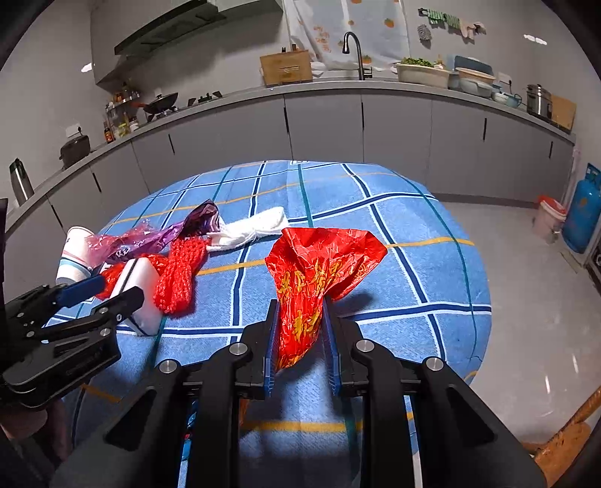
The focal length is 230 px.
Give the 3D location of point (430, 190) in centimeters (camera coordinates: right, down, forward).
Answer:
(89.0, -36.7, 133.5)

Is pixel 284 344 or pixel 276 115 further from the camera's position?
pixel 276 115

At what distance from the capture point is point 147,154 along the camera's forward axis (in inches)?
55.88

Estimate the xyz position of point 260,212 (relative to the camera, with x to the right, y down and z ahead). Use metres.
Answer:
(-0.052, -0.047, 0.322)

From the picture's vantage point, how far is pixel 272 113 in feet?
3.874

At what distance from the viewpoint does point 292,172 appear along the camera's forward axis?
0.406m

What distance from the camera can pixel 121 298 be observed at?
0.435 ft

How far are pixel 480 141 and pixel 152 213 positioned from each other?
67.50 inches

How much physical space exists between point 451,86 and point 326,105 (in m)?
0.923

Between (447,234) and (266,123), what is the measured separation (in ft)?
4.187

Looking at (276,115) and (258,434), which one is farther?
(276,115)

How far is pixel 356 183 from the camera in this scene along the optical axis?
31.1cm

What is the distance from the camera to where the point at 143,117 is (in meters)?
1.712

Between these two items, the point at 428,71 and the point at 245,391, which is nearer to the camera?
the point at 245,391

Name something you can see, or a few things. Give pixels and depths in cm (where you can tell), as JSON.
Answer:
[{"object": "blue gas cylinder", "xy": [582, 210]}, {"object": "wooden chair", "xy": [563, 439]}, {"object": "blue checked tablecloth", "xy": [394, 225], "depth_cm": 24.7}, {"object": "red foil wrapper", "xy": [315, 270], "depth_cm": 11.9}, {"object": "small bin", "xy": [550, 217]}]

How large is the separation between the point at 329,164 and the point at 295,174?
70 millimetres

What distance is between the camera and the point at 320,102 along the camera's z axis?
110.8 cm

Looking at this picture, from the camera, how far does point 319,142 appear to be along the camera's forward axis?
1.265m
